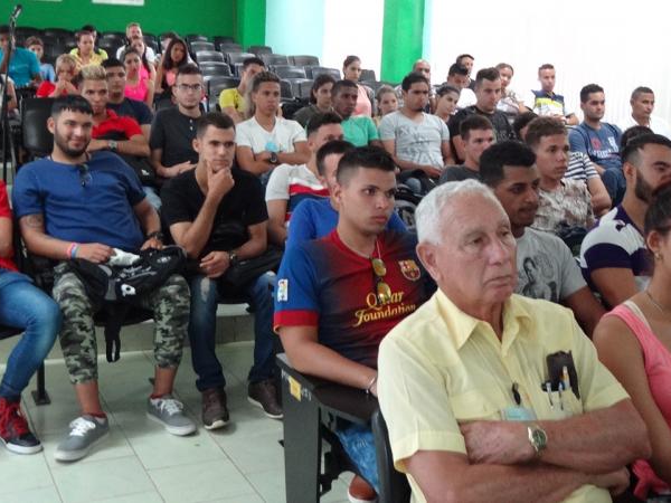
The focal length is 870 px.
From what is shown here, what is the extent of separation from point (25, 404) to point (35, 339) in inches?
20.7

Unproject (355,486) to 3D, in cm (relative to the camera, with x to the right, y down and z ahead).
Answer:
(6, 74, 272)

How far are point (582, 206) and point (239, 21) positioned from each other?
1130 centimetres

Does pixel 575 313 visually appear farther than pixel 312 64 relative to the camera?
No

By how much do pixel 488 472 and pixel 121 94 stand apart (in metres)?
4.37

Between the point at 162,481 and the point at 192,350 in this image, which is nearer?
the point at 162,481

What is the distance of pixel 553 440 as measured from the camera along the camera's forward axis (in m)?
1.51

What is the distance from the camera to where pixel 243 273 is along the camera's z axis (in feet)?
11.5

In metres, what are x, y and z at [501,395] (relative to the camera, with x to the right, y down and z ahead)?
(0.30, 0.26, 1.57)

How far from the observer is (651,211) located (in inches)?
79.7

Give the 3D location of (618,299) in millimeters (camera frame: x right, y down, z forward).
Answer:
(837, 140, 2544)

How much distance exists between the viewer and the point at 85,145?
3500mm

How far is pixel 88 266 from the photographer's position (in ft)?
10.5

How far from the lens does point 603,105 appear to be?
6.00 metres

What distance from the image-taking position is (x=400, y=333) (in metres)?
1.60

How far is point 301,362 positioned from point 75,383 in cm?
133

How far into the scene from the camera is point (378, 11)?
12.3m

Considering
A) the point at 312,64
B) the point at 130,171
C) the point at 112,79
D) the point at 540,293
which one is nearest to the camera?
the point at 540,293

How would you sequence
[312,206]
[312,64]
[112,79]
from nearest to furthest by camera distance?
[312,206] < [112,79] < [312,64]

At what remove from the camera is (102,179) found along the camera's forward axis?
3508mm

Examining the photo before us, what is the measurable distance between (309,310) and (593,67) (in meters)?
7.24

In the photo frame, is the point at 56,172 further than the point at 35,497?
Yes

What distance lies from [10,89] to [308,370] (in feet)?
18.1
